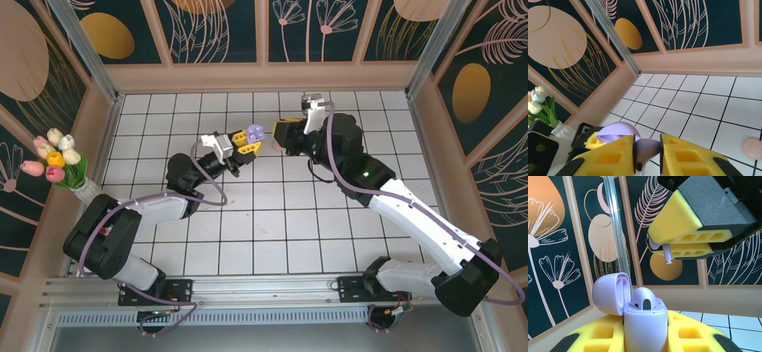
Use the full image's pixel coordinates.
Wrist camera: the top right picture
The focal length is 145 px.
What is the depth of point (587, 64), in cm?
71.8
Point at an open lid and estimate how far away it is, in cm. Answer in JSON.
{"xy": [617, 133], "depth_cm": 13.7}
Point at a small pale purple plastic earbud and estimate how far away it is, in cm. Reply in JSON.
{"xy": [647, 148], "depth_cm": 9.0}
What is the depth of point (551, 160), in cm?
15.8
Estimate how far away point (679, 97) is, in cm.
58.8
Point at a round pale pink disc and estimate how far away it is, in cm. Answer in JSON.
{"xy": [753, 147], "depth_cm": 34.0}
